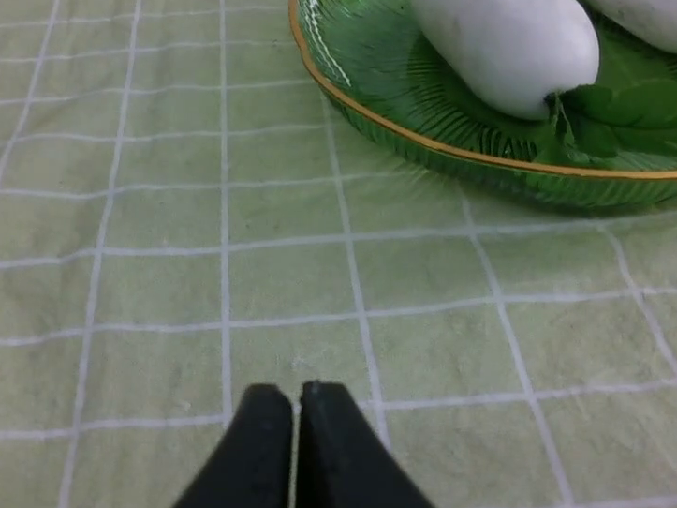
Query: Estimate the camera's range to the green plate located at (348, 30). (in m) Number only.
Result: 0.412
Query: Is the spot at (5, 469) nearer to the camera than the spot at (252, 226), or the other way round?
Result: spot at (5, 469)
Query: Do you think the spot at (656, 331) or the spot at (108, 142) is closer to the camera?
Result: spot at (656, 331)
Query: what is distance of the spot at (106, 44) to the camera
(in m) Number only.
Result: 0.439
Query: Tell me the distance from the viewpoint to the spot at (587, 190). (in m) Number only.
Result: 0.304
